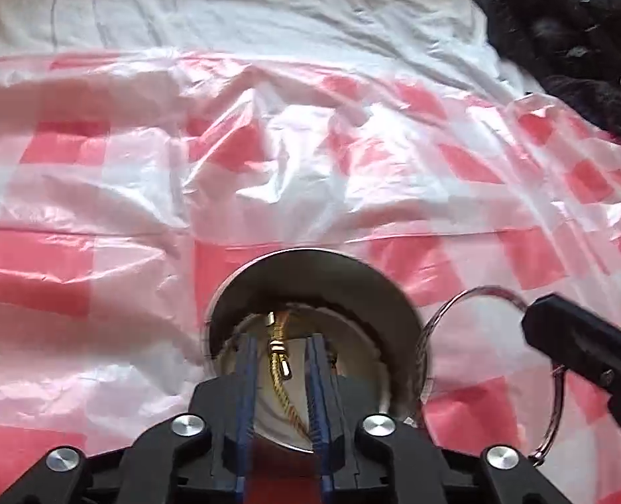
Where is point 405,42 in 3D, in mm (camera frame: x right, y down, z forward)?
(155, -327, 571)

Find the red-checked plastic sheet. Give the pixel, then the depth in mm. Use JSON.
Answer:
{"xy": [14, 238], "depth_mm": 166}

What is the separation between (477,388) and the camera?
0.209 meters

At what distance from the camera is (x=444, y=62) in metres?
0.557

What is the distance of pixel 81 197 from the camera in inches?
7.91

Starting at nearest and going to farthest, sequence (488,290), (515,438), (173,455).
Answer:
1. (173,455)
2. (515,438)
3. (488,290)

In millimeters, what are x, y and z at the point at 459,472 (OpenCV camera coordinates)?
(32, 46, 72)

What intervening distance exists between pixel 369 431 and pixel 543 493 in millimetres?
39

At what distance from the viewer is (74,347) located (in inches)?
5.98

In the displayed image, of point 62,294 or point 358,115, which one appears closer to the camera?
point 62,294

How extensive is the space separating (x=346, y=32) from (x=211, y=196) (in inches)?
16.62

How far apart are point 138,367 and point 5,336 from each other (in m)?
0.062

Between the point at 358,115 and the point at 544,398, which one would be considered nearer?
the point at 544,398

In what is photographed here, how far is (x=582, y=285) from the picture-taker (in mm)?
281

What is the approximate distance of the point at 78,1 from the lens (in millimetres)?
386

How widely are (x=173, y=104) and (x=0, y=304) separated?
193 millimetres

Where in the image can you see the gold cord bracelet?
(280, 367)

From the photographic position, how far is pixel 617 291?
28.8 centimetres

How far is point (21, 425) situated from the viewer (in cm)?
12.0
